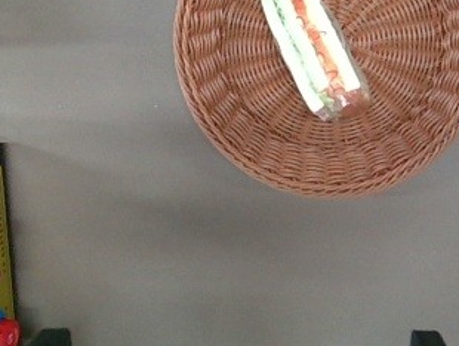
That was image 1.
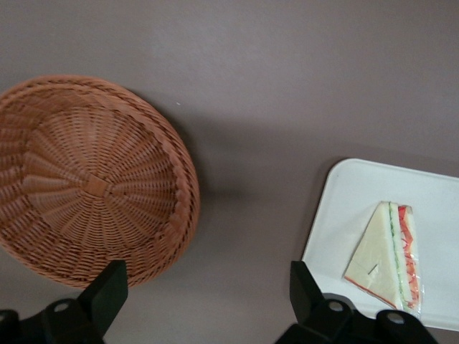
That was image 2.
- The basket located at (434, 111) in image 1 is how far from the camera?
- Its depth is about 21.4 inches.
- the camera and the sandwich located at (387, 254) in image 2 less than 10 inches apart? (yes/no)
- no
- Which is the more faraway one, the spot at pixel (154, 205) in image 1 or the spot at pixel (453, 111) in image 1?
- The farther one is the spot at pixel (154, 205) in image 1.
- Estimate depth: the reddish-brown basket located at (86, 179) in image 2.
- I'd estimate 15.5 inches.
